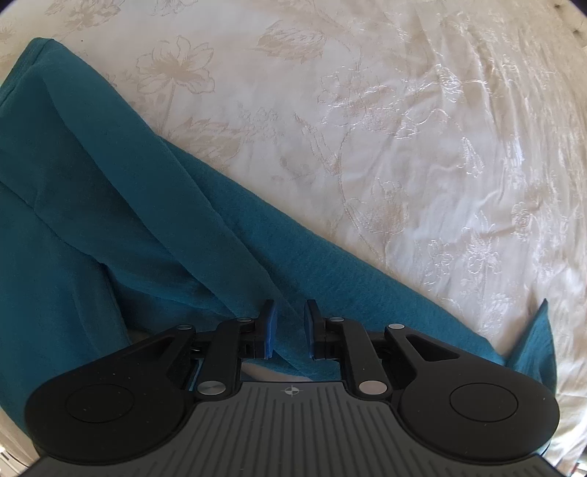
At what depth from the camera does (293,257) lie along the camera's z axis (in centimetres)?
15.9

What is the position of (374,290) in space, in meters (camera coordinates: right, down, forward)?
(0.054, 0.029, 0.167)

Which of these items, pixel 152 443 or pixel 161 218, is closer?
pixel 152 443

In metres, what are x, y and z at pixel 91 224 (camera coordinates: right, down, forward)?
(-0.122, -0.013, 0.135)

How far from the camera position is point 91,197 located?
13.6 centimetres

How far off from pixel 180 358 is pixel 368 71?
25.4 cm

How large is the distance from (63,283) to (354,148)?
9.12 inches

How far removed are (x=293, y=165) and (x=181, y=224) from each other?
0.306 ft

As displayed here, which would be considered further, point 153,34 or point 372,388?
point 153,34

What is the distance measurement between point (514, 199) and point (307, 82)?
27.7cm

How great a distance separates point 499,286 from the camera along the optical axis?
234 millimetres

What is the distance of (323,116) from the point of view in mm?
194

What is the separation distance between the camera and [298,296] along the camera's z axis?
0.16 metres

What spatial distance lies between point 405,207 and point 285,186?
10.0 centimetres

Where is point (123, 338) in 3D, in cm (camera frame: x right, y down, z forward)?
(-9.8, 5.5, 13.2)

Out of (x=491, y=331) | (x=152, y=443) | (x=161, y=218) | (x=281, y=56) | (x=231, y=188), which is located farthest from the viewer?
(x=491, y=331)

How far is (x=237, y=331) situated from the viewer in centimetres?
9.2

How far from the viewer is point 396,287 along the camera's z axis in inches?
6.92

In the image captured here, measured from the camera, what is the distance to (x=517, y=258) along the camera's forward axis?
0.24m

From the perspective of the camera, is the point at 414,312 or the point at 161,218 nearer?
the point at 161,218

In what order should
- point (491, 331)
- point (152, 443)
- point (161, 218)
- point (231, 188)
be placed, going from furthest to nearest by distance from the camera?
point (491, 331), point (231, 188), point (161, 218), point (152, 443)

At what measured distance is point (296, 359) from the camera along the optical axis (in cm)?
16.0
